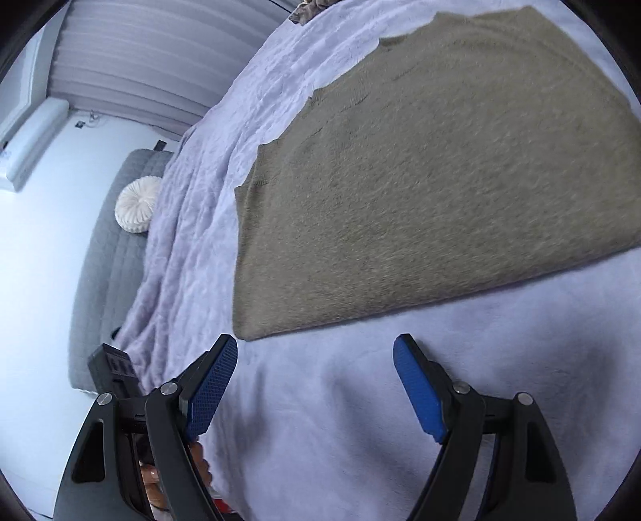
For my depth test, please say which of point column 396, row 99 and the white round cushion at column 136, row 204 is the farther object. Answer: The white round cushion at column 136, row 204 is further away.
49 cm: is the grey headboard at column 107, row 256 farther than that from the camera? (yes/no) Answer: Yes
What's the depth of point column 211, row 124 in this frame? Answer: I'd say 107.3 cm.
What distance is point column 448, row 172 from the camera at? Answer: 11.2 cm from the camera.
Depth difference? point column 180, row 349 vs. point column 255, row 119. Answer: Just about 10.1 cm.
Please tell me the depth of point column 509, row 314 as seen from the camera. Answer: Looks like 8.5 cm.
